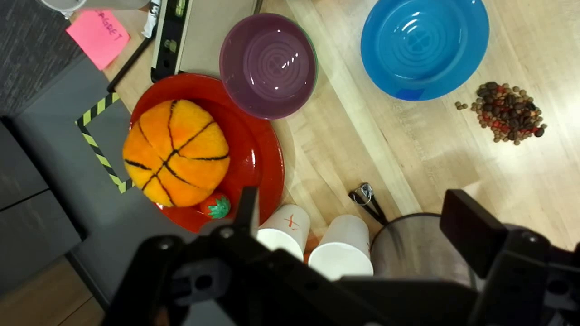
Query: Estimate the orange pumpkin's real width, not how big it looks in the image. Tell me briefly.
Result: It measures about 0.136 m.
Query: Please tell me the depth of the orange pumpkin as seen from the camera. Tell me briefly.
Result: It's roughly 0.415 m from the lens.
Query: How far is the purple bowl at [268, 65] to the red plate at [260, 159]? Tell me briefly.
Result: 0.135 m
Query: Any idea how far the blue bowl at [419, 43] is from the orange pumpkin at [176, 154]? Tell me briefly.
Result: I'd say 0.315 m.
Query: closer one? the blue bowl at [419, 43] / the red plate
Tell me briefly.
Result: The blue bowl, by the look of it.
